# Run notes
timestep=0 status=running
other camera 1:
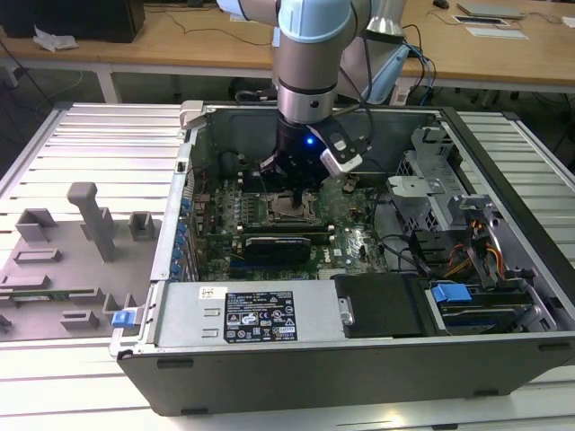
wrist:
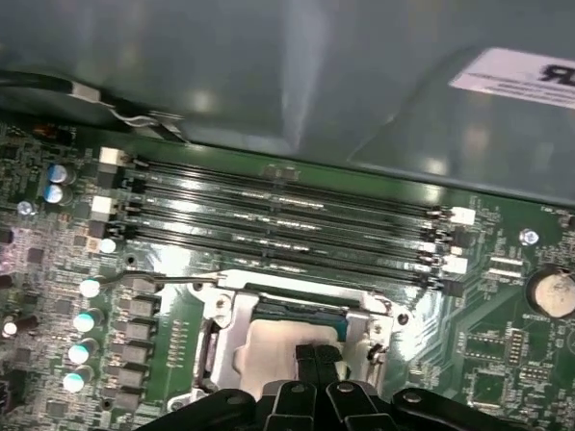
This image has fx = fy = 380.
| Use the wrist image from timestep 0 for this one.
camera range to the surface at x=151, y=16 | 8 centimetres |
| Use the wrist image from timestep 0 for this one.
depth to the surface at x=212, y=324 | 17 centimetres |
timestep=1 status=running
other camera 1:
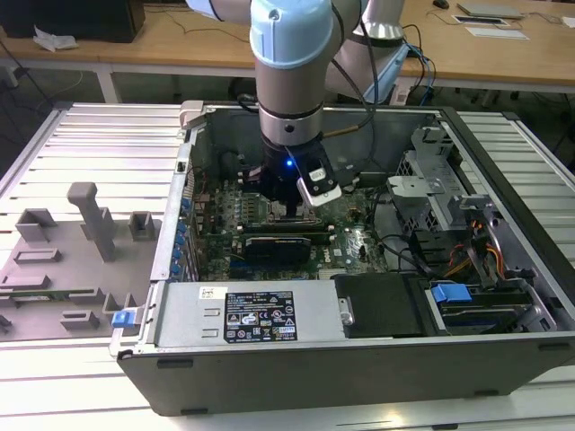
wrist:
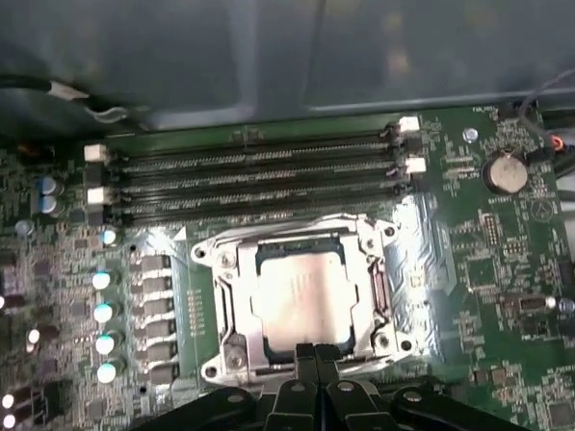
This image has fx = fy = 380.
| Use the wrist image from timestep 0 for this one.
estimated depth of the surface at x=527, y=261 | 17 centimetres |
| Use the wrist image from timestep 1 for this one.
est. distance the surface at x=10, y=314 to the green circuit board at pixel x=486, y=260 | 23 centimetres |
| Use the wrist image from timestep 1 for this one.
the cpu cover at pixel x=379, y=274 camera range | 18 centimetres |
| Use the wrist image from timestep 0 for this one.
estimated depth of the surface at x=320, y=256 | 17 centimetres |
